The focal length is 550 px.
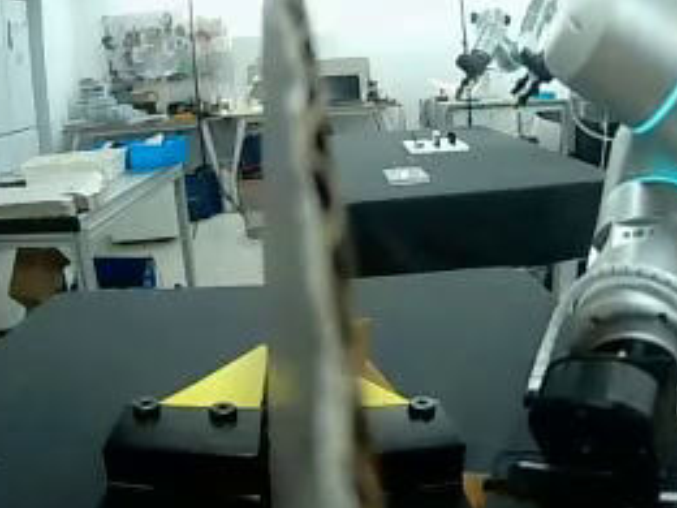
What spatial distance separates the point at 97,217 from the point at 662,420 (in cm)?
139.2

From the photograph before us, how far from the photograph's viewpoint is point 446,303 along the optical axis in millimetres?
680

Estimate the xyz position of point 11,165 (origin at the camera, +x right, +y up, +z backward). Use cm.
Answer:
(-242.1, 58.6, -352.4)

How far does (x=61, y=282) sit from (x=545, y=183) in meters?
1.737

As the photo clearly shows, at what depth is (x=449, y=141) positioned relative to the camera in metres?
1.853

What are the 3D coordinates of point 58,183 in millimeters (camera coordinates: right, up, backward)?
(-816, 185, -1449)

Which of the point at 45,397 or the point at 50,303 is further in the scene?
the point at 50,303

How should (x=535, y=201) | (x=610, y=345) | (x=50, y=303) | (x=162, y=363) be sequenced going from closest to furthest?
(x=610, y=345), (x=162, y=363), (x=50, y=303), (x=535, y=201)

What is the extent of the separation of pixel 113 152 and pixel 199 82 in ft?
8.709

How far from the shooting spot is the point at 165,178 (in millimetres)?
1912

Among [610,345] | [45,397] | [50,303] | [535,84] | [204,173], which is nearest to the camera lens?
[610,345]

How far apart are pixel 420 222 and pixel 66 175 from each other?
1.086 metres

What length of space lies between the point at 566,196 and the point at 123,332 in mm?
998

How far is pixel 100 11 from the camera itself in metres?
4.292

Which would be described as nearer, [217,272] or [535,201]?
[535,201]

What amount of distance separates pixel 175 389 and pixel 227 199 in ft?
12.356

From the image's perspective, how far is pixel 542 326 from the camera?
589 mm

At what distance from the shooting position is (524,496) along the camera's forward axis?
28.9 centimetres

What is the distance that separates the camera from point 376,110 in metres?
4.252

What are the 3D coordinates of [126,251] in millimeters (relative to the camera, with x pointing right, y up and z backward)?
(-1360, -11, -3365)

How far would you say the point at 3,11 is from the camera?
3214 mm

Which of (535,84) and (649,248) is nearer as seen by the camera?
(649,248)

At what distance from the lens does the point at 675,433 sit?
374 millimetres
